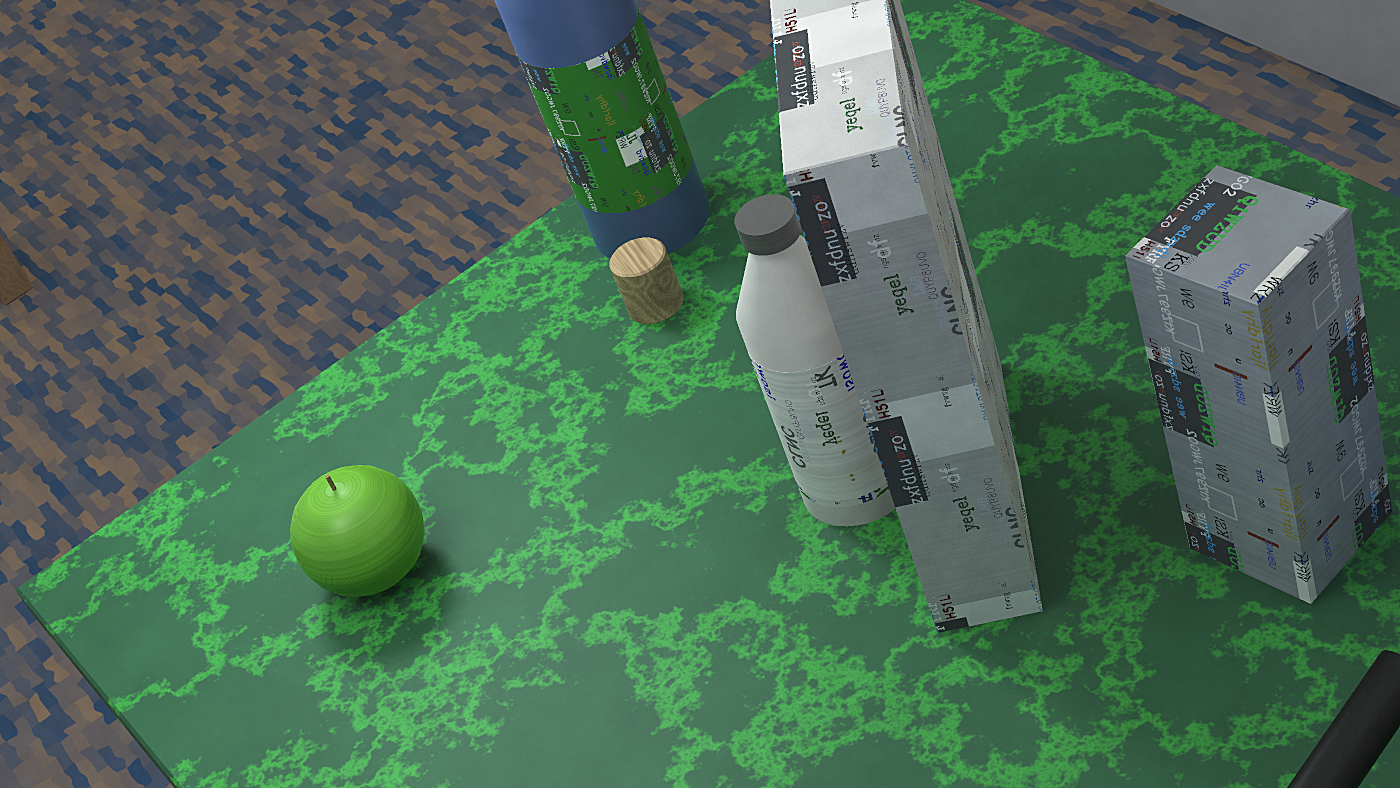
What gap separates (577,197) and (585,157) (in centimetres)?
4.6

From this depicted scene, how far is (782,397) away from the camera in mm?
1214

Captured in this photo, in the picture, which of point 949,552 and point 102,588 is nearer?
point 949,552

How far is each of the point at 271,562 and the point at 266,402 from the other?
5.220 ft

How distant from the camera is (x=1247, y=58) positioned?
288.2 centimetres

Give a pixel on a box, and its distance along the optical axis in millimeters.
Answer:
(1263, 378), 1053 millimeters

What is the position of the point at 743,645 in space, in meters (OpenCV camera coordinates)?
(0.022, 0.128, 1.232)

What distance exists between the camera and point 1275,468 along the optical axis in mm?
1092

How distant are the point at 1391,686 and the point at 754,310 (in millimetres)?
374

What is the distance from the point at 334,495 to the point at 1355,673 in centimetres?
53.7

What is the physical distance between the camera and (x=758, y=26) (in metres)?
3.23

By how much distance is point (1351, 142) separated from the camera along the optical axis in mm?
2721

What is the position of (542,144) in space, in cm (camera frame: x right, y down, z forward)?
(-20.6, -32.6, 317.0)

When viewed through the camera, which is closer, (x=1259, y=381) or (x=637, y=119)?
(x=1259, y=381)

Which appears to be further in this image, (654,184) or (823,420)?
(654,184)

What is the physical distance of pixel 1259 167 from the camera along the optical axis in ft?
4.54

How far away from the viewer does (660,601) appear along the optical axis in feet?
4.17

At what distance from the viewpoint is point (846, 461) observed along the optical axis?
1238 mm

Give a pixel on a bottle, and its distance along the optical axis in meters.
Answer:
[805,369], 1.195 meters
